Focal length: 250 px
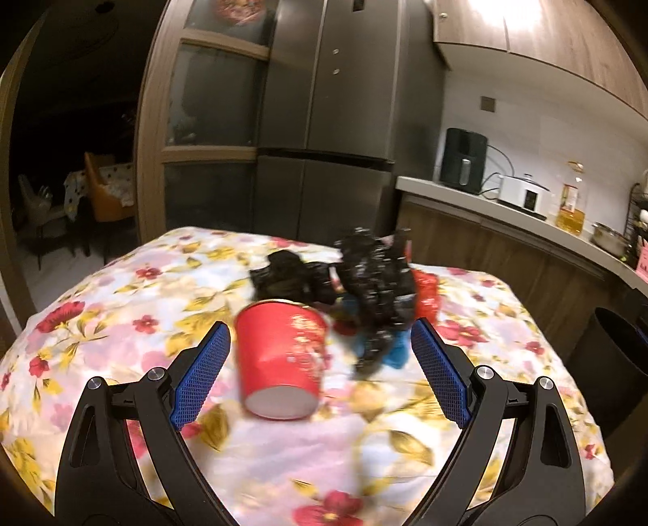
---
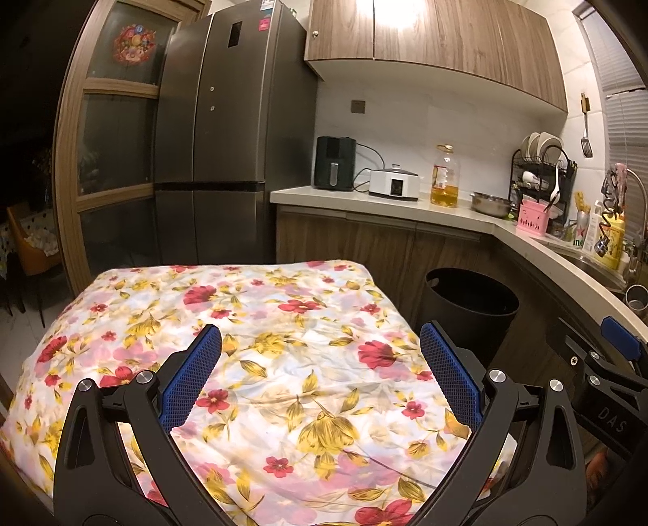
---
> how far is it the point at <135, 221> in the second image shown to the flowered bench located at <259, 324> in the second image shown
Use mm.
~1234 millimetres
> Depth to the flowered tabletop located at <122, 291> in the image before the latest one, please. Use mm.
About 237 millimetres.
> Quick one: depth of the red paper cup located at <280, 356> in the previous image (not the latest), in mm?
Estimated at 154 millimetres.
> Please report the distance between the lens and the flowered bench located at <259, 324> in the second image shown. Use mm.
Estimated at 405 millimetres.
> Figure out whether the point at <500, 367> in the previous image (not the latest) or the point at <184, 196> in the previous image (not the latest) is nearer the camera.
It looks like the point at <500, 367> in the previous image (not the latest) is nearer.
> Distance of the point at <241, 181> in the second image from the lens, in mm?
Close to 952 millimetres.
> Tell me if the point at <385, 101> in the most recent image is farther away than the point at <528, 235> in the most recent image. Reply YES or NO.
YES
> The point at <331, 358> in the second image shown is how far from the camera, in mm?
Maybe 347 millimetres.
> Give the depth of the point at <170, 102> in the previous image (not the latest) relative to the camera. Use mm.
Maybe 766 millimetres.
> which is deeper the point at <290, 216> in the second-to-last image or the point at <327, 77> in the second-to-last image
The point at <290, 216> in the second-to-last image sits farther back.
